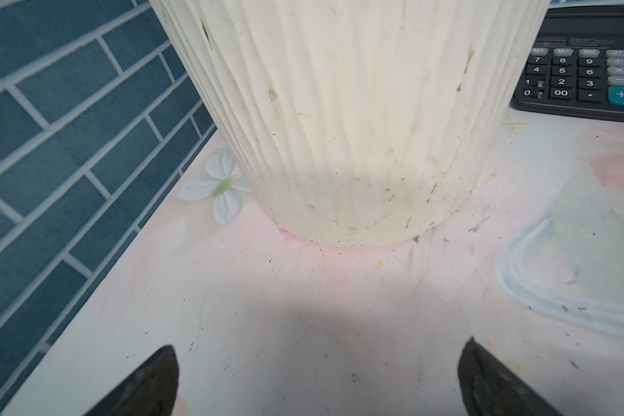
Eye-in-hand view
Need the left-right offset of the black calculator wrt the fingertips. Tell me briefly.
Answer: It's 28 centimetres to the right.
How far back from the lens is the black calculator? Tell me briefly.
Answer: Somewhere near 28 centimetres.
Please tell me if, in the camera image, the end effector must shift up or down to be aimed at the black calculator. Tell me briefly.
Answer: Shift up.
